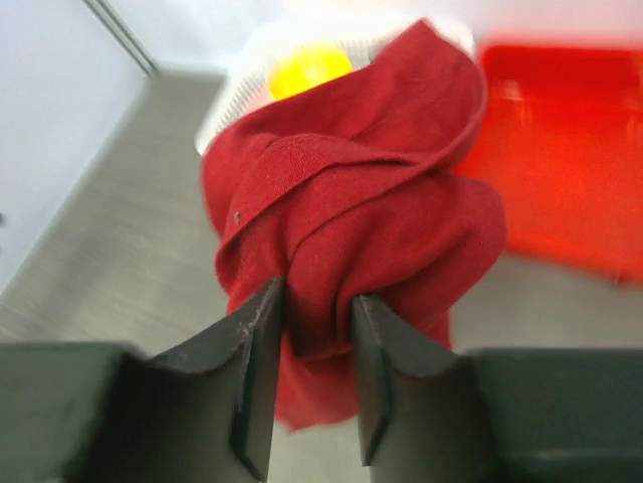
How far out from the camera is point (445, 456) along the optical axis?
0.140 ft

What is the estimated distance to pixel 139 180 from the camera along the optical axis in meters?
0.76

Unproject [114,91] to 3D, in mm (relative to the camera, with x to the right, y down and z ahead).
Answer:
(-460, -329, 857)

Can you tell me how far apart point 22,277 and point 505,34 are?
920 mm

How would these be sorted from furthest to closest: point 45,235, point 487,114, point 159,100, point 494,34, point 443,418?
point 159,100 → point 45,235 → point 487,114 → point 494,34 → point 443,418

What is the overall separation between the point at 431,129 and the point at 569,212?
0.41 meters

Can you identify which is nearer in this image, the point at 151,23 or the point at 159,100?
the point at 151,23

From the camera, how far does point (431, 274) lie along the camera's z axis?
0.441 feet

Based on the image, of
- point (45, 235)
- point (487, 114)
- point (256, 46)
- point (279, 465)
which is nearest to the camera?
point (279, 465)

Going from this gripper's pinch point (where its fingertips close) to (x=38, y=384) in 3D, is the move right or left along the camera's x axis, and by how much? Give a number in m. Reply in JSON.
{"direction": "left", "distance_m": 0.021}

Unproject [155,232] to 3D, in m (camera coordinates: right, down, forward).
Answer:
(-0.294, -0.014, 0.686)

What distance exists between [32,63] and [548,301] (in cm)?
92.8

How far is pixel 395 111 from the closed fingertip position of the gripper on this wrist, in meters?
0.08

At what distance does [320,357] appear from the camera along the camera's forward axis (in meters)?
0.14

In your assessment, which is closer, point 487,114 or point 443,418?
point 443,418

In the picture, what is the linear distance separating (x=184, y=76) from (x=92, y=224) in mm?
382

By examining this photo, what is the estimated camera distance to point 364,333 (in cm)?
9.1

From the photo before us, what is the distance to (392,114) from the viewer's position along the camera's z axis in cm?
16.9

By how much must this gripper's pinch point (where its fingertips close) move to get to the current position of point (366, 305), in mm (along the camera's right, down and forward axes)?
(15, 0, -39)

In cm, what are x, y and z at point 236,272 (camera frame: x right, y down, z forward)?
(-3.2, 1.2, 14.8)

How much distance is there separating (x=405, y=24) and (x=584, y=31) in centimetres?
22.9

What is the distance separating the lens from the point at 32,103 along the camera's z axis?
733 mm

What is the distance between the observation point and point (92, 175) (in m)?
0.82

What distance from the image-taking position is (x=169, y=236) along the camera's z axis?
0.67 m

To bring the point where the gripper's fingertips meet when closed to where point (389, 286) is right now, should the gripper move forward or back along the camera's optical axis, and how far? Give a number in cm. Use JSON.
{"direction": "back", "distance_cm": 2.0}

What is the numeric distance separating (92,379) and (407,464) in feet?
0.16

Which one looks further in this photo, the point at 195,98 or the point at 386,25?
the point at 195,98
